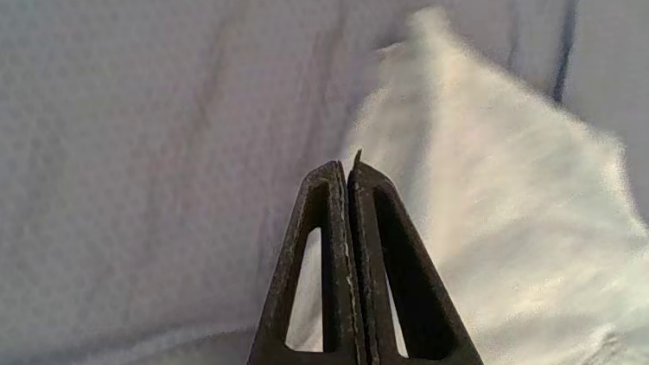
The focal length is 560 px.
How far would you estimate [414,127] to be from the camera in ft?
0.940

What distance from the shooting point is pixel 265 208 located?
25.6cm

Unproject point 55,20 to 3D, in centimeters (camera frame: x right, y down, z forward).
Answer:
(-10.3, -6.2, 21.1)

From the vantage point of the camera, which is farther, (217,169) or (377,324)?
(217,169)

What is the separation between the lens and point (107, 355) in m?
0.214

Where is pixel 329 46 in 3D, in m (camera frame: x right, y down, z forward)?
(0.002, -0.066, 0.278)

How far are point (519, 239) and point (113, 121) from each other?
0.743 feet

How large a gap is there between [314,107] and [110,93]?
9.6cm

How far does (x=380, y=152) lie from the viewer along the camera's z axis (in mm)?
280

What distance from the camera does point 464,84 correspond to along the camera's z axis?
305 millimetres

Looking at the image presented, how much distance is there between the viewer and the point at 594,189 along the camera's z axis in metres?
0.352

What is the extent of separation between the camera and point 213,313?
23.9 cm

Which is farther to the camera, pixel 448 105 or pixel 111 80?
pixel 448 105

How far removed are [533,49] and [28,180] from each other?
315 millimetres

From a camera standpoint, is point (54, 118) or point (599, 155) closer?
point (54, 118)

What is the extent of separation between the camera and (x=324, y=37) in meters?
0.276

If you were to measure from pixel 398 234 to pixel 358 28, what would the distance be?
7.89 inches

